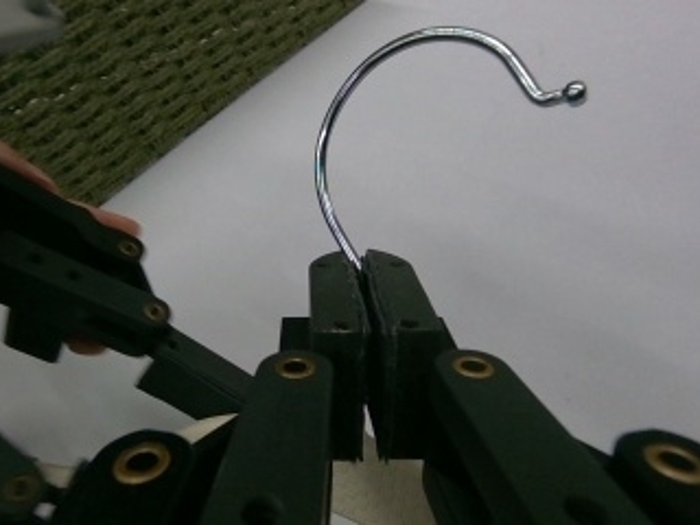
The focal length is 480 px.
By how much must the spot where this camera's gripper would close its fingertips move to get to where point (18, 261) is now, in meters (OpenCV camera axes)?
(-0.086, -0.007, 0.004)

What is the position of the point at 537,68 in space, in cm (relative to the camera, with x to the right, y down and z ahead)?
(11.5, -12.0, 30.2)

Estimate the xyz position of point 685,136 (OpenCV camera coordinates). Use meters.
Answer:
(0.163, -0.061, 0.242)

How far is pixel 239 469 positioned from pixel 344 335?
3.2 centimetres

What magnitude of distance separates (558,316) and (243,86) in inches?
10.91

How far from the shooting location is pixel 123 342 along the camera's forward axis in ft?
0.430

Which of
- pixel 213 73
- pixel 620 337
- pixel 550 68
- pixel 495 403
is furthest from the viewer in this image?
pixel 213 73

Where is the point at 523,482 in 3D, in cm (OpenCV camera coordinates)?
(1.8, 2.3, 5.1)

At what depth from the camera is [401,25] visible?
375 millimetres

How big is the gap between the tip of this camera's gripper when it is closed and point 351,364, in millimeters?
35

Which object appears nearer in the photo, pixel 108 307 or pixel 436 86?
pixel 108 307

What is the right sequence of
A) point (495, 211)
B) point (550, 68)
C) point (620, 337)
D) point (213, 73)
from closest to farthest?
point (620, 337) → point (495, 211) → point (550, 68) → point (213, 73)

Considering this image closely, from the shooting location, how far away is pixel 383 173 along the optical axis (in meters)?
0.272

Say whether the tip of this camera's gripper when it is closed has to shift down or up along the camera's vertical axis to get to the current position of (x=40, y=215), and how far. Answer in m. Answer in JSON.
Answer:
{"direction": "up", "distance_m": 0.020}

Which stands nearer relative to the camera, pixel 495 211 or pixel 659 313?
pixel 659 313

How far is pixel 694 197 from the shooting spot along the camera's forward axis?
0.219 meters

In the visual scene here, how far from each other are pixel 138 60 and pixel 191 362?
0.254m

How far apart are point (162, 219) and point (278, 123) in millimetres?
104

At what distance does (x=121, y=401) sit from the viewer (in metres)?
0.210

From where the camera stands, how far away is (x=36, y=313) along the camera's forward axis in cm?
12.4

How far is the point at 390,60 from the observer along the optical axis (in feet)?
1.136

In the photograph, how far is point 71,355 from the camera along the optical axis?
23.2cm

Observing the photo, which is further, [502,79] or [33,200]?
[502,79]

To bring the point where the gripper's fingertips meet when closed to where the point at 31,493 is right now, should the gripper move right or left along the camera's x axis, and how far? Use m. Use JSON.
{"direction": "left", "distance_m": 0.065}

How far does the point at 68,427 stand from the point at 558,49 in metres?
0.351

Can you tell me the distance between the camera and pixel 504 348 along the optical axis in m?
0.193

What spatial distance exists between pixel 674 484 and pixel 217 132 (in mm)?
332
